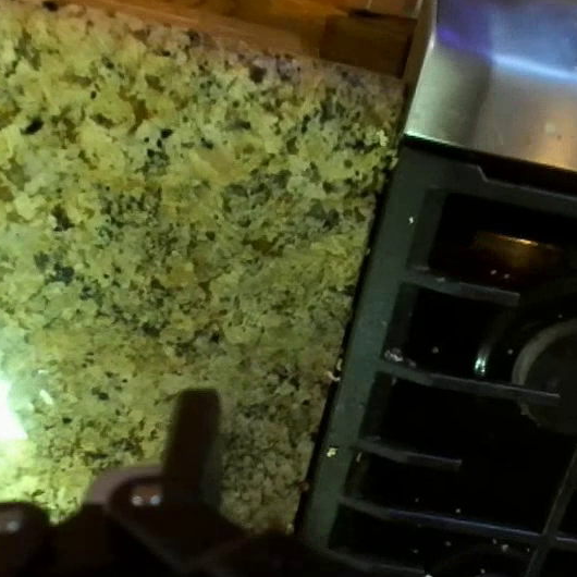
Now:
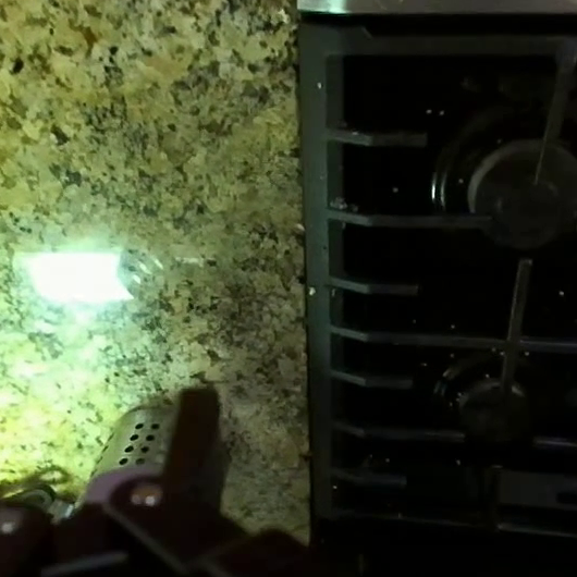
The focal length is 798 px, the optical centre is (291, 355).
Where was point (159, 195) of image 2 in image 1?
[169, 312]
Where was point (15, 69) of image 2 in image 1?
[30, 129]
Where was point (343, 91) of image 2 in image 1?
[435, 231]
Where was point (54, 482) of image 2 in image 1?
out of view
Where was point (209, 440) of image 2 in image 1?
on the gripper
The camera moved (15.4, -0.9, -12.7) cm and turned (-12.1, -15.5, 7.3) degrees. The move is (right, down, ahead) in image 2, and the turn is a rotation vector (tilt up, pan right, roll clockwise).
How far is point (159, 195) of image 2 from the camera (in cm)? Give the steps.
Match in image 1: (169, 312)
Lens distortion: small
With the camera's turn undone = (169, 312) rotated by (12.1, 15.5, -7.3) degrees = (370, 141)
Shift in x = 370 - 159 = 211 px
Pixels from centre = 370 - 291 = 79 px
Depth = (focal length × move right - pixels from centre × move ahead) / shift = (798 × 15.4 - 79 × (-12.7)) / 211 = (12289.2 - (-1003.3)) / 211 = 13292.5 / 211 = 63.0 cm
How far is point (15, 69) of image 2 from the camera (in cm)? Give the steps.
Match in image 1: (30, 129)
Lens distortion: small
With the camera's turn undone = (30, 129) rotated by (12.1, 15.5, -7.3) degrees = (206, -25)
Shift in x = 206 - 15 = 191 px
Pixels from centre = 206 - 291 = -85 px
Depth = (focal length × move right - pixels from centre × move ahead) / shift = (798 × 15.4 - (-85) × (-12.7)) / 191 = (12289.2 - 1079.5) / 191 = 11209.7 / 191 = 58.7 cm
